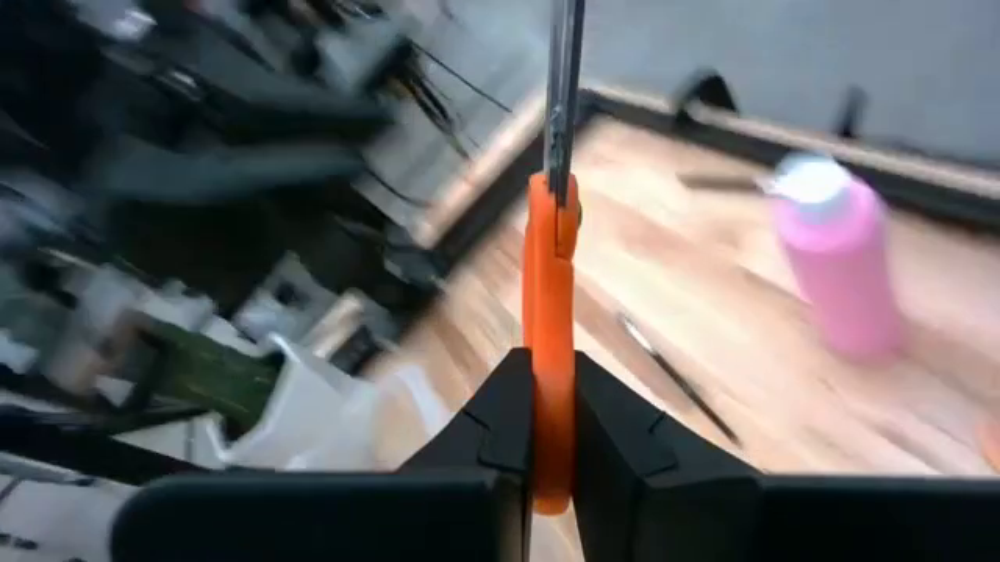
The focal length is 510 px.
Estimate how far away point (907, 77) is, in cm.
144.3
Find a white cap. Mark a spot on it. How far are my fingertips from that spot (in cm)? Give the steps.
Where the fingertips would meet: pixel (549, 369), depth ≈ 10.9 cm
White cap: pixel (813, 180), depth ≈ 25.2 cm
Forward = object depth − fingertip depth = 25.2 − 10.9 = 14.3 cm
Right of the fingertips ≈ 14.6 cm
Down from the fingertips ≈ -7.0 cm
Total distance = √(forward² + right² + down²) = √(14.3² + 14.6² + (-7.0)²) = 21.6 cm
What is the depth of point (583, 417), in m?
0.08
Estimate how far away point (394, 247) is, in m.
0.72
